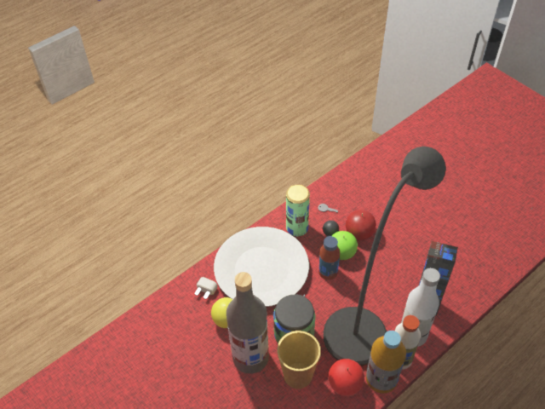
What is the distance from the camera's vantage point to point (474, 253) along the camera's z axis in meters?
1.541

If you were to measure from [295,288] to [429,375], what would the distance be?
88.8 cm

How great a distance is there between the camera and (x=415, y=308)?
50.89 inches

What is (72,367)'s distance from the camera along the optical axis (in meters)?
1.383

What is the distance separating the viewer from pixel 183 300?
4.849 feet

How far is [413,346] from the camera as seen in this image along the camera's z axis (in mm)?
1290

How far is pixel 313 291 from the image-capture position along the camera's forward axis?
4.874ft

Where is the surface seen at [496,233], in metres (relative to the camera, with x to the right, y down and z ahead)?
(0.527, 0.069, 1.575)

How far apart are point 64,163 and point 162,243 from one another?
604 millimetres

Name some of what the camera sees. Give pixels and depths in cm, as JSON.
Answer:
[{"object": "plug", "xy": [206, 287], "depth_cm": 146.9}]

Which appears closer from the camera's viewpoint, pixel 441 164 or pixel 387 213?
pixel 387 213

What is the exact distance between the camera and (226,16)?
3344 mm

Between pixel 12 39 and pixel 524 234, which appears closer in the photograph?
pixel 524 234

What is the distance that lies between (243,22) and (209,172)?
991mm

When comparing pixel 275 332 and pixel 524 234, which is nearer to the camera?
pixel 275 332

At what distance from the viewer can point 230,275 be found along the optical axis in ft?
4.941

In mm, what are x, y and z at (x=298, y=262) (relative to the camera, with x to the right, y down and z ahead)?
(59, 131, 1520)

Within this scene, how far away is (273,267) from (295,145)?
1.323 meters
